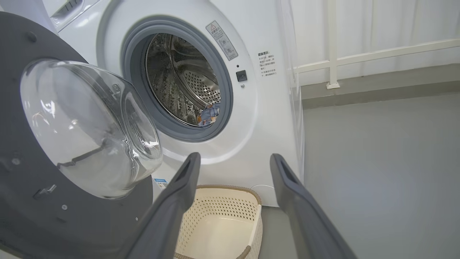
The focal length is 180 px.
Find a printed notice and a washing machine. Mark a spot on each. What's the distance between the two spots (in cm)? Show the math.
Printed notice: pixel (213, 28), depth ≈ 34.1 cm
Washing machine: pixel (206, 50), depth ≈ 36.5 cm
Offset across the image ≈ 3.8 cm
Depth offset = 36.5 − 34.1 = 2.4 cm
Distance = √(offset across the image² + depth offset²) = √(3.8² + 2.4²) = 4.5 cm
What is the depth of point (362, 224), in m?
0.45
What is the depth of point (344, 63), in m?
0.98
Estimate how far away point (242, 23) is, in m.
0.31
